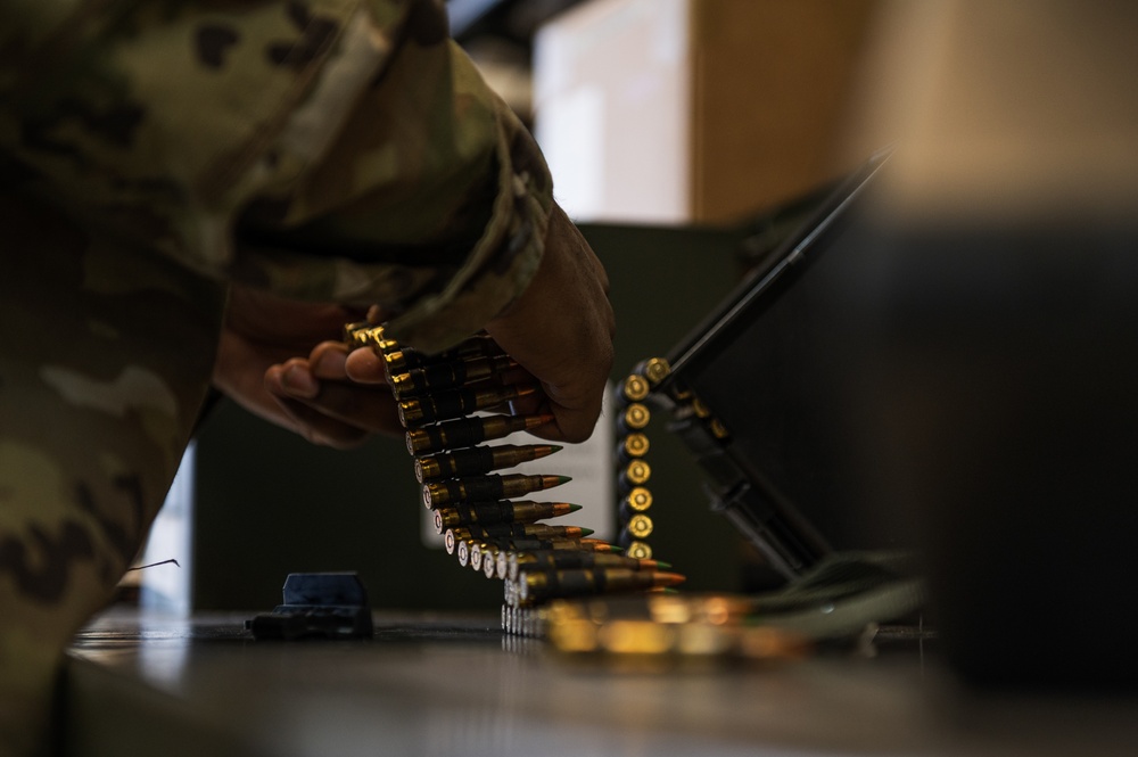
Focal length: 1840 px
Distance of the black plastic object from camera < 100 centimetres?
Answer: yes
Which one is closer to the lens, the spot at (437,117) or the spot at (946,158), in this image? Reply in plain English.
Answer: When the spot at (437,117) and the spot at (946,158) are compared by distance to the camera, the closer is the spot at (946,158).
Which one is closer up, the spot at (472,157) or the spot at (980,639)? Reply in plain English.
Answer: Comparing the spot at (472,157) with the spot at (980,639), the nearer to the camera is the spot at (980,639).
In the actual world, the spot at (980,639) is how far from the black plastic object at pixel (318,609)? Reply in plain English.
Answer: The distance of the spot at (980,639) from the black plastic object at pixel (318,609) is about 36.0 centimetres.
